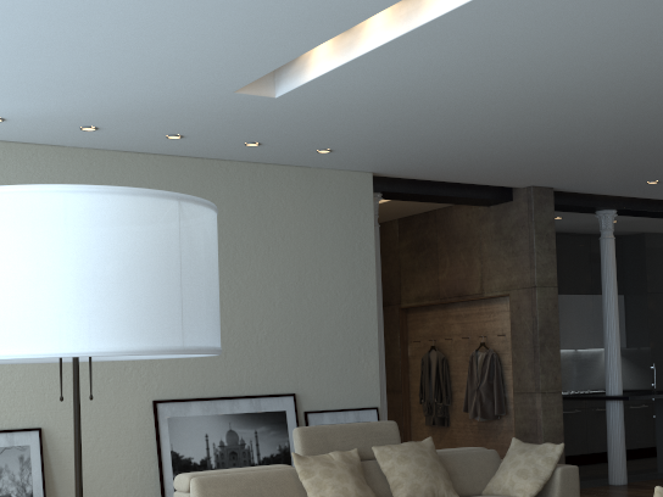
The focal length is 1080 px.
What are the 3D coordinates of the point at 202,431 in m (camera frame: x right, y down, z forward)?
(-0.97, 1.39, 8.25)

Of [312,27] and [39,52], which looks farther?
[39,52]

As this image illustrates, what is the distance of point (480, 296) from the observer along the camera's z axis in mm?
10854

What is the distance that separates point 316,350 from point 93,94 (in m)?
3.10

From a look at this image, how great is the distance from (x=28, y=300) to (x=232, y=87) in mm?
4301

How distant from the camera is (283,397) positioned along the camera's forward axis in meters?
8.66

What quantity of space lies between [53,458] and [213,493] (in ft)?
5.58

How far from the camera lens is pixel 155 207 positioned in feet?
8.10

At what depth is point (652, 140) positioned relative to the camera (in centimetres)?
826

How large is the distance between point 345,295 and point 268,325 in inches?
30.0

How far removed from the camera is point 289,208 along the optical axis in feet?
29.2

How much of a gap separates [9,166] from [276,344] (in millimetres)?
2392

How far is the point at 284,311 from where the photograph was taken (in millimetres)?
8774

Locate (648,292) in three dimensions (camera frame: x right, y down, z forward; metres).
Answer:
(4.20, 0.58, 14.01)

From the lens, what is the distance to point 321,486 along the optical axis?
6746 millimetres

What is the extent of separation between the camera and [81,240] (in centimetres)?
238

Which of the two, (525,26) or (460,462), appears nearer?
(525,26)

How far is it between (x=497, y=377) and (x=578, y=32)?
5.61m

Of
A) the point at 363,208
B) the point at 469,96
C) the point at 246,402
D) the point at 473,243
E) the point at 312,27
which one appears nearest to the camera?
the point at 312,27

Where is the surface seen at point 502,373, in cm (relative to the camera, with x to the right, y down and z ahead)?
(171, 125, 1067)

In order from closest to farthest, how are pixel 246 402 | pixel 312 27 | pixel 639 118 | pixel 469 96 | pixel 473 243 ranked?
pixel 312 27 < pixel 469 96 < pixel 639 118 < pixel 246 402 < pixel 473 243

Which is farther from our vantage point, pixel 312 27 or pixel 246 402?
pixel 246 402

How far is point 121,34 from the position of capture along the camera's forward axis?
552cm
